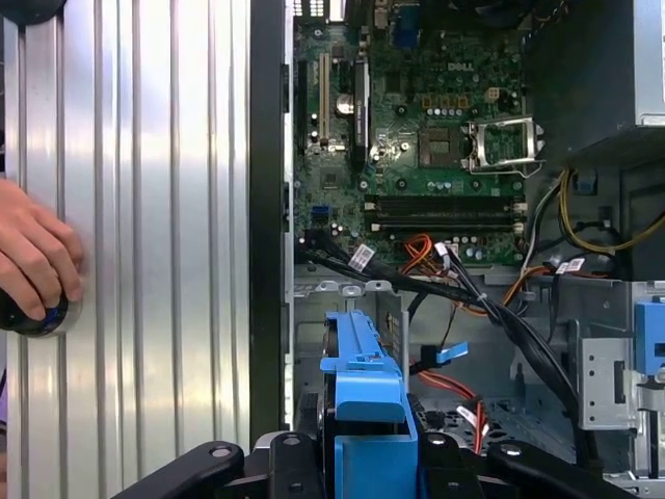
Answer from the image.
### the depth at the spot at pixel [141, 135]?
Around 42.9 cm.

### Does the spot at pixel [175, 237] or the flat rectangular hard drive near [363, 405] sit farther from the camera?
The spot at pixel [175, 237].

### Give me the range from the camera to the spot at pixel [608, 147].
Around 32.9 cm.

### Distance, the flat rectangular hard drive near [363, 405] to the spot at pixel [175, 237]?
Around 36.9 cm.

